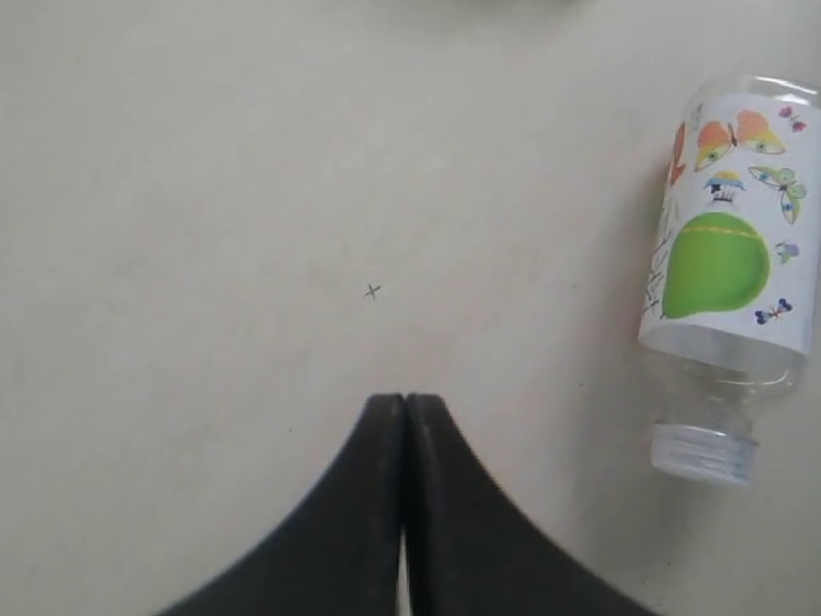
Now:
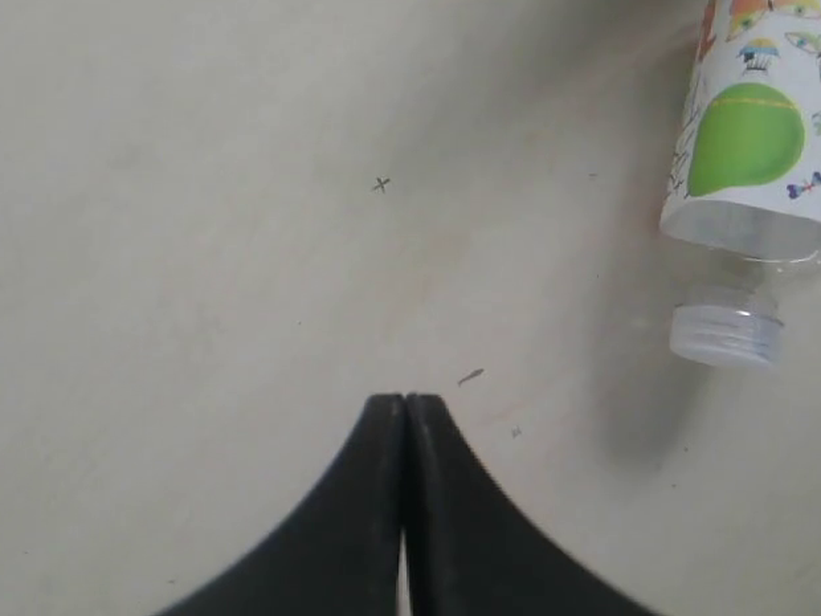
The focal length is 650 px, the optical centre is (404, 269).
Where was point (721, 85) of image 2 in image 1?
[691, 212]
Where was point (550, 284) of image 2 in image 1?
[534, 393]
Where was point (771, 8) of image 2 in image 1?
[735, 144]
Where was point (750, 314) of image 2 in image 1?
[725, 435]
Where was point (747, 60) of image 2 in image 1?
[714, 191]
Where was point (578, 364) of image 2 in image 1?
[562, 476]
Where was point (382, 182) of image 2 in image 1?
[373, 289]
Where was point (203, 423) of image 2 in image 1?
[189, 533]
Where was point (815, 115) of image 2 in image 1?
[778, 245]
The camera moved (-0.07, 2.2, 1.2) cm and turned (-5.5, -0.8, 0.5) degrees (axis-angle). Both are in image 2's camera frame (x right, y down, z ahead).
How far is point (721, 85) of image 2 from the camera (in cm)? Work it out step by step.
In image 1: (691, 212)
Lens distortion: small
Without the rotation = (691, 212) rotated by (5.5, 0.8, -0.5) degrees = (705, 145)
Shift in y = 145 − 85 = 60 px
Pixels from centre = 145 − 269 = -124 px
Depth = (focal length × move down − pixels from centre × move ahead) ÷ shift = (650 × 2.2 − (-124) × 1.2) ÷ 60 = (1430 − (-148.8)) ÷ 60 = 1578.8 ÷ 60 = 26.3 cm
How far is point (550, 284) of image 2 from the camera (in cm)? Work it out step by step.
In image 1: (534, 393)
Lens distortion: small
Without the rotation = (534, 393) rotated by (5.5, 0.8, -0.5) degrees = (542, 328)
Shift in y = 328 − 284 = 44 px
Pixels from centre = 328 − 269 = 59 px
Depth = (focal length × move down − pixels from centre × move ahead) ÷ shift = (650 × 2.2 − 59 × 1.2) ÷ 44 = (1430 − 70.8) ÷ 44 = 1359.2 ÷ 44 = 30.9 cm
